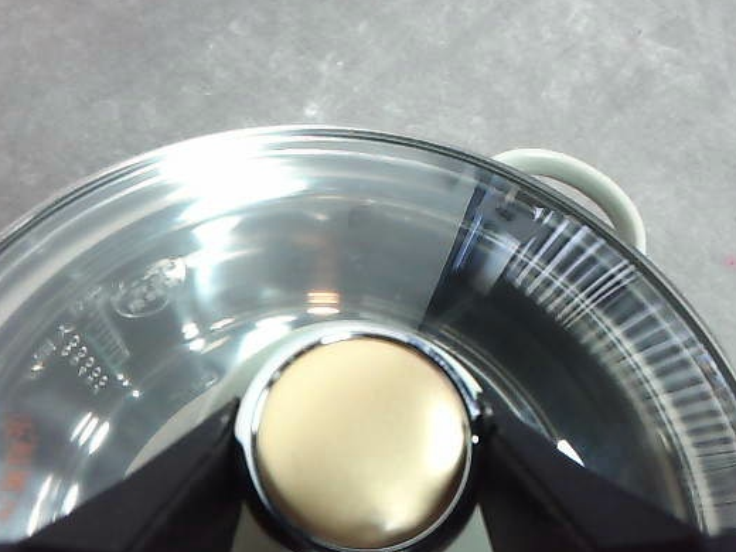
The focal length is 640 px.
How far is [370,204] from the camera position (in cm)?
23.0

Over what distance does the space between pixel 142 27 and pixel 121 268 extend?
284 millimetres

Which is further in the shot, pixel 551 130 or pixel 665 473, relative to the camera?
pixel 551 130

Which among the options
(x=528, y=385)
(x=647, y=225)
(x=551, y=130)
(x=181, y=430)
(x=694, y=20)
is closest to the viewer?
(x=181, y=430)

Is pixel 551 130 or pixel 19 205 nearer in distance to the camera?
pixel 19 205

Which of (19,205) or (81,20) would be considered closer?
(19,205)

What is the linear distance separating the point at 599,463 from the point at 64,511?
0.253ft

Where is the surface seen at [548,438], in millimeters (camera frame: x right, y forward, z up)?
(30, 109, -27)

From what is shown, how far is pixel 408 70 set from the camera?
17.09 inches

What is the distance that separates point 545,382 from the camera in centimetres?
23.1

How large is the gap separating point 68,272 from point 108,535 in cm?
12.9

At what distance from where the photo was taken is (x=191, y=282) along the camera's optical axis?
8.74 inches

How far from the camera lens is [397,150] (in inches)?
8.89

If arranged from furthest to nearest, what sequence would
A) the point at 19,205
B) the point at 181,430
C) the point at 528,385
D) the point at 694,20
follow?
the point at 694,20, the point at 19,205, the point at 528,385, the point at 181,430

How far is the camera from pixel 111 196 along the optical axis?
201 millimetres

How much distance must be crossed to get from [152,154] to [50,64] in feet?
0.824

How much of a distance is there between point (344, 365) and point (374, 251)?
0.118 m

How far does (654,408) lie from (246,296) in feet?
0.466

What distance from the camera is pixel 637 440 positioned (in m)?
0.206

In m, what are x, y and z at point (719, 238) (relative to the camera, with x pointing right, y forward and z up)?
(0.211, 0.391, 0.022)

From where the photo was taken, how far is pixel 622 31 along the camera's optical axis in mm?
472

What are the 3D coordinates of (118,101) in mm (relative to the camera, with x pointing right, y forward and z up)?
(-153, 396, 107)

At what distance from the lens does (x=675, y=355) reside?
20.1 centimetres
